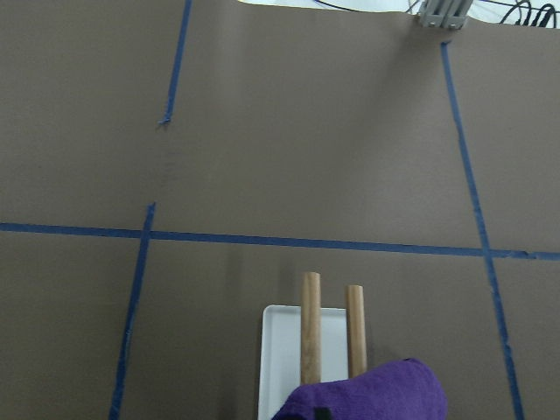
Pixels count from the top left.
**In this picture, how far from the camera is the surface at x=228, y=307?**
The depth is 439 mm.

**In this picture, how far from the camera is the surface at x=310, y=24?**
The depth is 633 mm.

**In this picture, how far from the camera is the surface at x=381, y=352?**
The depth is 428 mm.

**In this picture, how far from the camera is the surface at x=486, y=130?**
The depth is 561 mm.

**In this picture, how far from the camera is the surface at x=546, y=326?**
The depth is 448 mm.

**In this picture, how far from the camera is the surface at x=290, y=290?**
The depth is 451 mm.

